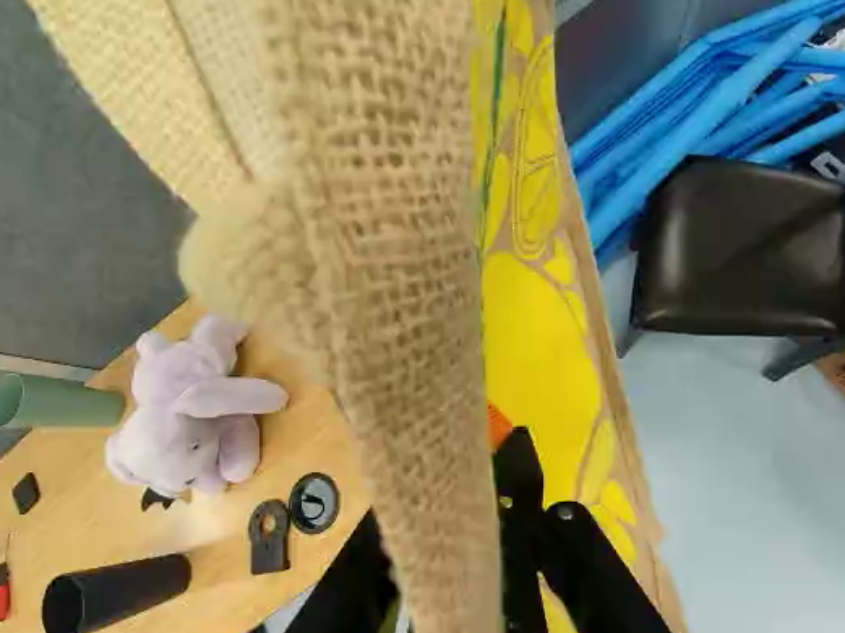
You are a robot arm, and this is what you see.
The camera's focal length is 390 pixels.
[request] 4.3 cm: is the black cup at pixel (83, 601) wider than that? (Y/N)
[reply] Y
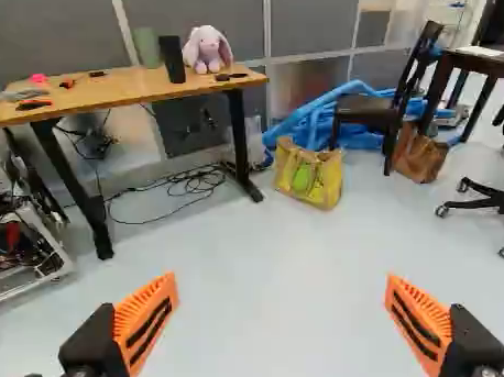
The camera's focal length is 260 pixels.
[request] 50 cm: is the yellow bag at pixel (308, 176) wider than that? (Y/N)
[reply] N
